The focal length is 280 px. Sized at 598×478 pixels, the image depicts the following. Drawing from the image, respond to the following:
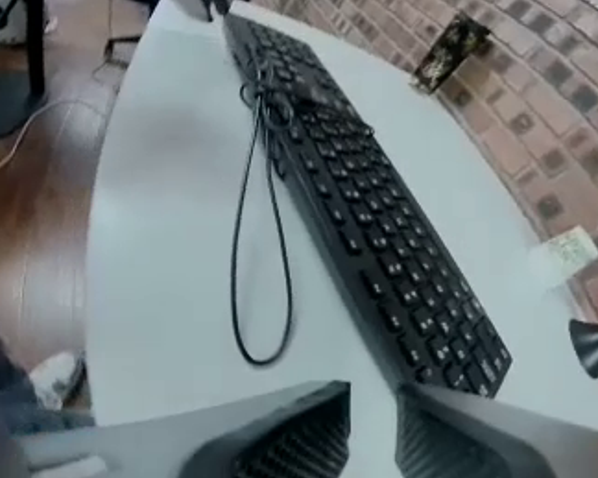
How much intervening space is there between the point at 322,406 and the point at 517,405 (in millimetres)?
208

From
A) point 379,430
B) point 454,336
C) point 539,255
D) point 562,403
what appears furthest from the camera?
point 539,255

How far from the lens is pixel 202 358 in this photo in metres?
0.128

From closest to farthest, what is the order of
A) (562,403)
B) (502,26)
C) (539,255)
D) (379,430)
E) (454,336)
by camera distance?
1. (379,430)
2. (454,336)
3. (562,403)
4. (539,255)
5. (502,26)

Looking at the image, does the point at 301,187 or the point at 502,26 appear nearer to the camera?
the point at 301,187

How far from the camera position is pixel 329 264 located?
185mm

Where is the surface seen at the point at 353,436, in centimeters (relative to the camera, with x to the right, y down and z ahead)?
(2.3, 10.3, 12.6)

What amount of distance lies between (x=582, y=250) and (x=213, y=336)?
42.3 centimetres

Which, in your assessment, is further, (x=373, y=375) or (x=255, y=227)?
(x=255, y=227)

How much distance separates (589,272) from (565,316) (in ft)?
0.402

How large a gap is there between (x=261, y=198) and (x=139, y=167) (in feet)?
0.269

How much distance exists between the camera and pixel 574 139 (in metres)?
0.321

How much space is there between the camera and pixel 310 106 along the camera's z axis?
0.793 feet

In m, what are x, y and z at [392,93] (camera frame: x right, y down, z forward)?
(0.156, -0.266, 0.449)

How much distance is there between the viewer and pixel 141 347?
12.1 cm

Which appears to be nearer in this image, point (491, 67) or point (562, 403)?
point (562, 403)

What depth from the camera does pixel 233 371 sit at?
5.09 inches

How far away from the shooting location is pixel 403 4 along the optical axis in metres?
0.673

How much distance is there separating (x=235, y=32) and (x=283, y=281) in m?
0.275

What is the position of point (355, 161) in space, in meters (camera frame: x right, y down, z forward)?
(0.044, -0.063, 0.218)

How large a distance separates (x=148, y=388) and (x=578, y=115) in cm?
64.9

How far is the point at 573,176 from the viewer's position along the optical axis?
0.331m

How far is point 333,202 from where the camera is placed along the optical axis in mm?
182
